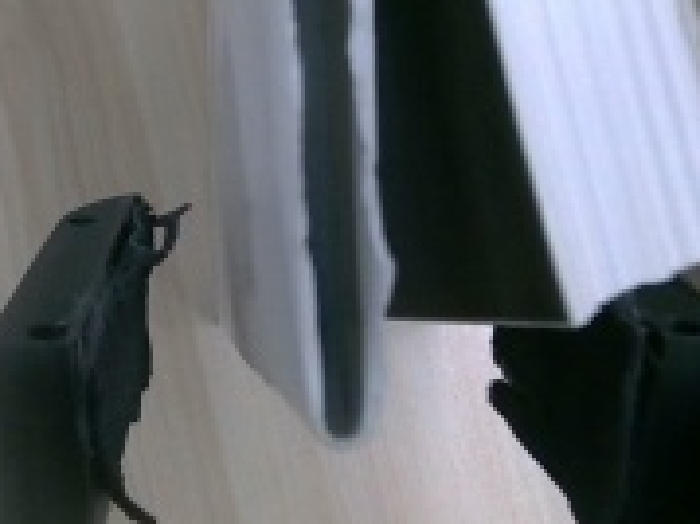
Question: What's the 3D distance the point at (107, 158) to the point at (256, 459) (cm)?
Answer: 10.1 cm

Question: Is distance camera to the point at (420, 475) smaller than 60 cm?
Answer: Yes

Question: Which one is more distant from the lens: the point at (647, 404) or the point at (107, 158)?
Answer: The point at (107, 158)

